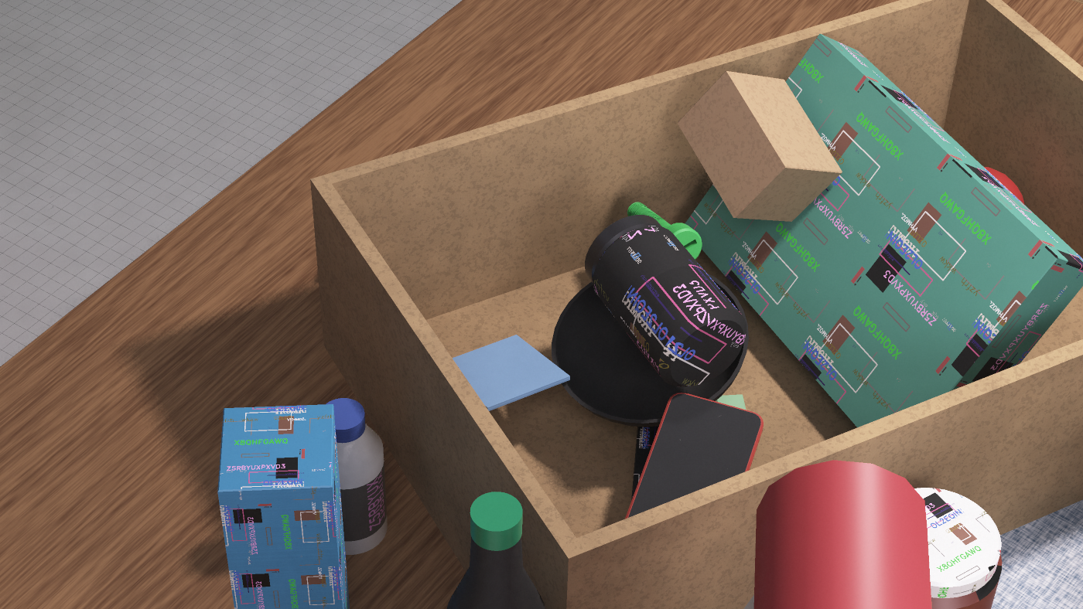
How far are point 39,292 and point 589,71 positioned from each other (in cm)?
97.3

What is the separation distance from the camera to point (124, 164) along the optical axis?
105.08 inches

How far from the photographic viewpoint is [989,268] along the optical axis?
138.2 cm

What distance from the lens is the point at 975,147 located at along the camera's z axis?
168.6 cm

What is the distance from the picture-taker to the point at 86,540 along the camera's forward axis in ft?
4.560

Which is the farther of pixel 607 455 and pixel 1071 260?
pixel 607 455

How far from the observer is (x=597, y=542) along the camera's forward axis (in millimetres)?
1176

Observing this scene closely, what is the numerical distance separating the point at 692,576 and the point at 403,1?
6.105 ft

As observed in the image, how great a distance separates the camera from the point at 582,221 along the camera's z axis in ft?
5.163

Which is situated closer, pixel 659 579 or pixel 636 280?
pixel 659 579

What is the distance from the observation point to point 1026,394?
130.1 cm

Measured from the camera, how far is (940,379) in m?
1.395

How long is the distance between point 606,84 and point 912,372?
50.6 cm

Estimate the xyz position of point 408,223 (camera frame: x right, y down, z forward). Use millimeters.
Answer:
(-102, -61, 1482)

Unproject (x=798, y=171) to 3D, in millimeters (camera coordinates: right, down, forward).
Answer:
(192, -99, 1453)

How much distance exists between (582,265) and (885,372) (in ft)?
0.961

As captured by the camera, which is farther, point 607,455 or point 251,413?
point 607,455
